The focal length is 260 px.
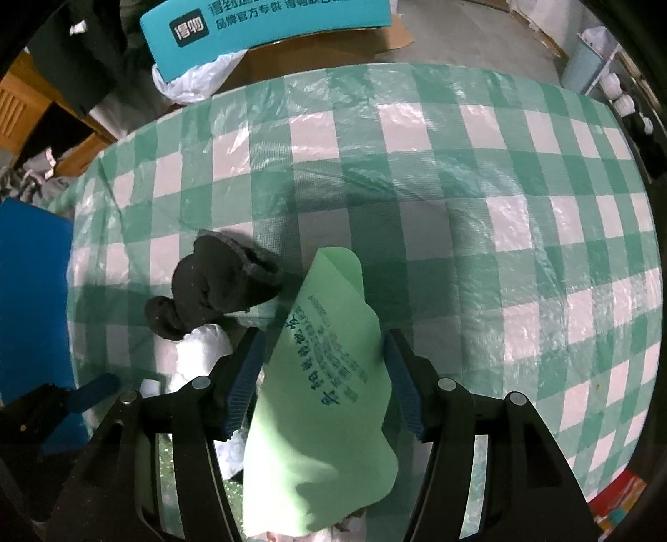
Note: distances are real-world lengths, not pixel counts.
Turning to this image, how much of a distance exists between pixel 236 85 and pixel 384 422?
0.471 meters

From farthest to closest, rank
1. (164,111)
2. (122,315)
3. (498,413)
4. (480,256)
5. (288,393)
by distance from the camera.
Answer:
1. (164,111)
2. (122,315)
3. (480,256)
4. (288,393)
5. (498,413)

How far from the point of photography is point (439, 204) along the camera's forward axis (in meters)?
0.139

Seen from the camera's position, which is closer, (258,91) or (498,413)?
(498,413)

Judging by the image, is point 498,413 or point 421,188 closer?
point 498,413

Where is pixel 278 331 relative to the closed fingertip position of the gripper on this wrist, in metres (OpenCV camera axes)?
(-0.027, 0.000, 0.018)

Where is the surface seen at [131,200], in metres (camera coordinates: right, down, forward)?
(-0.162, -0.059, 0.169)

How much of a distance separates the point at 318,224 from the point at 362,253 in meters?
0.031

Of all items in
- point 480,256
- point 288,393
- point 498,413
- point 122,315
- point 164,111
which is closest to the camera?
point 498,413

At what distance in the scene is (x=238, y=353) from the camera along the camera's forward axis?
0.095 m

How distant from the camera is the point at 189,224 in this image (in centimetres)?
16.2

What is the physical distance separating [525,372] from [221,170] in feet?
0.805

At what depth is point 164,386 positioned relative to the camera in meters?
0.150

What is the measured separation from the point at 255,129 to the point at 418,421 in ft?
0.611

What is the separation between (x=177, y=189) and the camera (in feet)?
0.541

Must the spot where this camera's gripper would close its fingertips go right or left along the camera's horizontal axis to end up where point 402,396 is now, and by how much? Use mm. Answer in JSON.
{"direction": "right", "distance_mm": 29}

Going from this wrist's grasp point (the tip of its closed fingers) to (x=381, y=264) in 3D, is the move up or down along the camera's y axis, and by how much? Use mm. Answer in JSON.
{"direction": "up", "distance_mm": 39}

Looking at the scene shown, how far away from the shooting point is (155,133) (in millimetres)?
164

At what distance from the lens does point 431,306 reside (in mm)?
136

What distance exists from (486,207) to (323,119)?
0.388 feet

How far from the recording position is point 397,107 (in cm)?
13.9

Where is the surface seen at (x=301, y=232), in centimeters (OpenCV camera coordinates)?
(-1.3, -2.2, 15.1)

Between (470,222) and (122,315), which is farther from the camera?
(122,315)

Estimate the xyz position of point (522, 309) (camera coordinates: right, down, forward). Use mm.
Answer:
(124, 24, 123)

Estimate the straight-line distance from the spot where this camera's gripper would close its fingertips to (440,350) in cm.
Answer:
6.7

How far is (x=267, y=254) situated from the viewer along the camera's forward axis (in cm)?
15.3

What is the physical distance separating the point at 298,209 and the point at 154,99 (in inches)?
28.29
